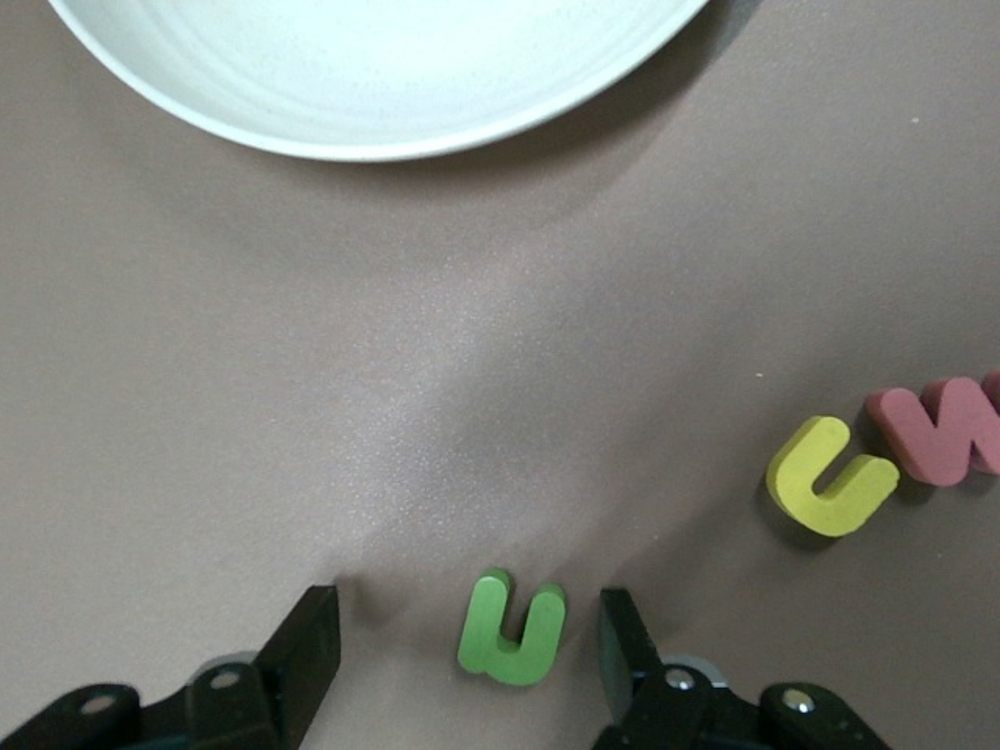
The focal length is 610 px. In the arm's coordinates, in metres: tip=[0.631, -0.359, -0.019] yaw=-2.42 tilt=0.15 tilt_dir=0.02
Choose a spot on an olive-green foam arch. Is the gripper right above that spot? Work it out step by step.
Olive-green foam arch: pixel (522, 663)
Spot straight below the gripper: (466, 610)
Error right in the image: about 0.017 m
Error up in the image: about -0.007 m
Image right, in the arm's axes = (cos(yaw), sin(yaw)) = (cos(-2.42), sin(-2.42)) = (-0.751, -0.661)
Image up, in the arm's axes = (-sin(yaw), cos(yaw)) = (0.661, -0.751)
Move = error right * image right + error up * image up = 0.017 * (-0.751, -0.661) + (-0.007) * (0.661, -0.751) = (-0.017, -0.006) m
Goal = tip + move = (0.631, -0.359) + (-0.017, -0.006) = (0.614, -0.365) m
Length of the move = sqrt((-0.017)^2 + (-0.006)^2) = 0.018 m
Lined up (within 0.02 m)? 0.018 < 0.02, so yes
